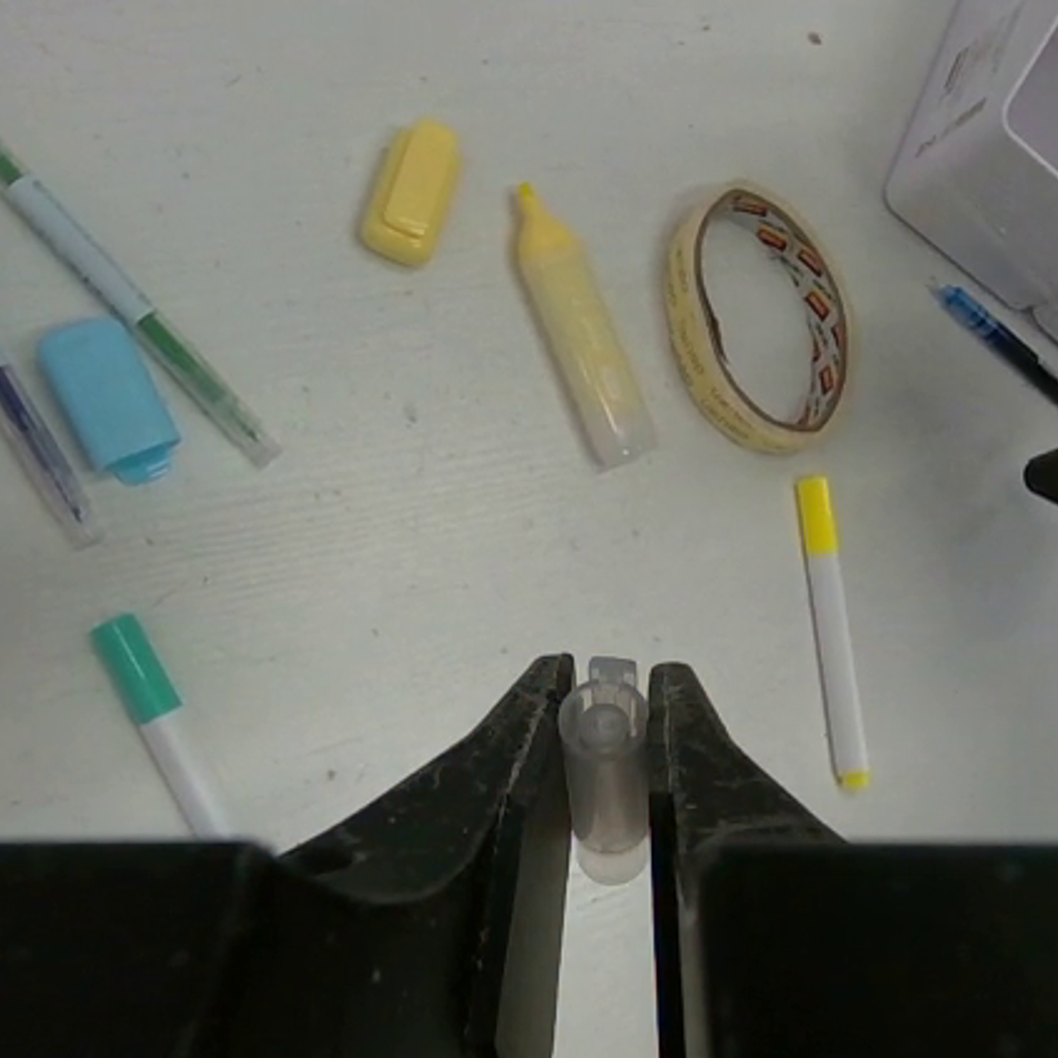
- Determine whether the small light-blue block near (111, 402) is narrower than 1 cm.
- no
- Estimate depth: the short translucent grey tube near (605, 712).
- around 12.5 cm
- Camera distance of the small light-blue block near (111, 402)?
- around 26.9 cm
